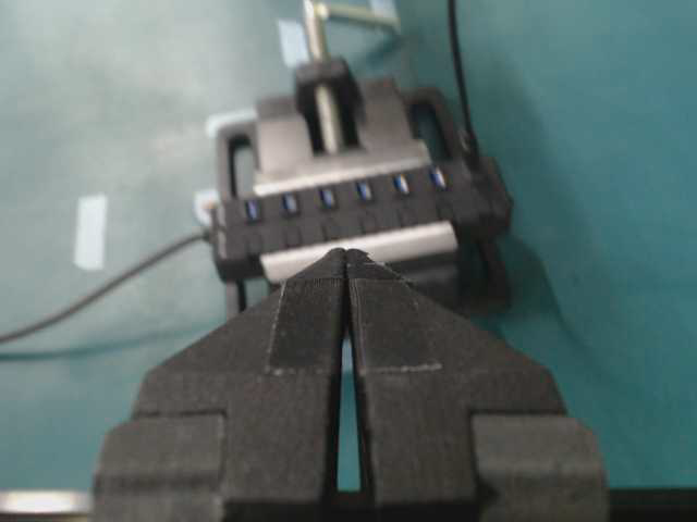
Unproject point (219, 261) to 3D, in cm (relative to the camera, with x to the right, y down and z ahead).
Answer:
(-6.6, -0.5, 37.1)

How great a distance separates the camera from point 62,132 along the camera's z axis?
52.1 cm

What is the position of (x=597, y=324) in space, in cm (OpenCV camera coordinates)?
(13.9, 3.0, 39.1)

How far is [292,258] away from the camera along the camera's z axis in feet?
1.201

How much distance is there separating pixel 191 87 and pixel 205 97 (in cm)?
1.7

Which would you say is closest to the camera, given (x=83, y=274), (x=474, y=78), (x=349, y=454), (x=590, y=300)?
(x=349, y=454)

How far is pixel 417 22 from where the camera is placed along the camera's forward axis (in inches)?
21.95

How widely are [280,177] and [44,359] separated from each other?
0.174 metres

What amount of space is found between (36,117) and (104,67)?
67 millimetres

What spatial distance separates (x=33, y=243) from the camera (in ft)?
1.515

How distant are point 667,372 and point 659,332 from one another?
2.4cm

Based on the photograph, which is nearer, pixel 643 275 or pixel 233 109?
pixel 643 275

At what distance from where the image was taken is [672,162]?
17.80 inches

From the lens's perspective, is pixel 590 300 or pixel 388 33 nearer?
pixel 590 300

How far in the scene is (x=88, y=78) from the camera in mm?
552

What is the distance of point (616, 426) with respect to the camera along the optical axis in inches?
14.11

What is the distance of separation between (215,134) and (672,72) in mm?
326

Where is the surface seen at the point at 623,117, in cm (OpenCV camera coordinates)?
(18.9, -10.4, 47.9)

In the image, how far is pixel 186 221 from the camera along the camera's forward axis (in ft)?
1.517

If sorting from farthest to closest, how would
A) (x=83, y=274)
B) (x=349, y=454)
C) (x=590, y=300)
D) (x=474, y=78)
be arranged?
(x=474, y=78) → (x=83, y=274) → (x=590, y=300) → (x=349, y=454)

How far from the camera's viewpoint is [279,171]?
0.406 meters

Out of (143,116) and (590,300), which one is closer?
(590,300)

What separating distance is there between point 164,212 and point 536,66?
28.5 cm
